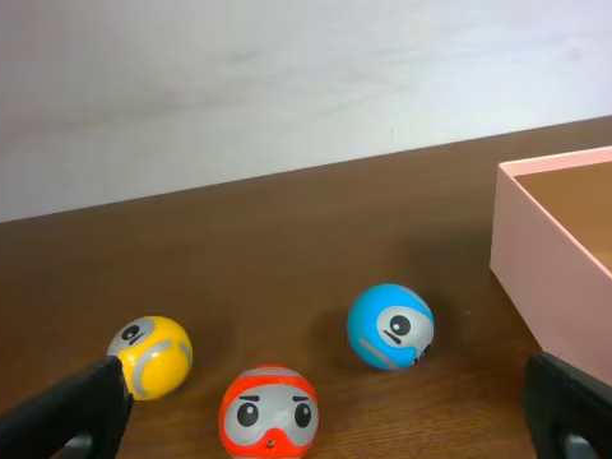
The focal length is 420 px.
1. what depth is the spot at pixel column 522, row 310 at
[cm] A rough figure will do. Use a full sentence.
The distance between the lens and the spot at pixel column 522, row 310 is 31 cm.
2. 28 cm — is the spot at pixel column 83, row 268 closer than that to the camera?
no
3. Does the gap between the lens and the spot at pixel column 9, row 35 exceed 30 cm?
yes
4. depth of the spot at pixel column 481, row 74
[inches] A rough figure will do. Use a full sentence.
From the viewpoint of this photo, the spot at pixel column 481, row 74 is 22 in away.
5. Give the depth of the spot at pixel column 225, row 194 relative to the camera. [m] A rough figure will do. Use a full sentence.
Seen from the camera, the spot at pixel column 225, row 194 lies at a depth of 0.59 m.
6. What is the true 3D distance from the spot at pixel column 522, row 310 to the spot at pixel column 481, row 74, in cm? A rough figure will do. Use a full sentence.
The actual distance between the spot at pixel column 522, row 310 and the spot at pixel column 481, row 74 is close to 38 cm.
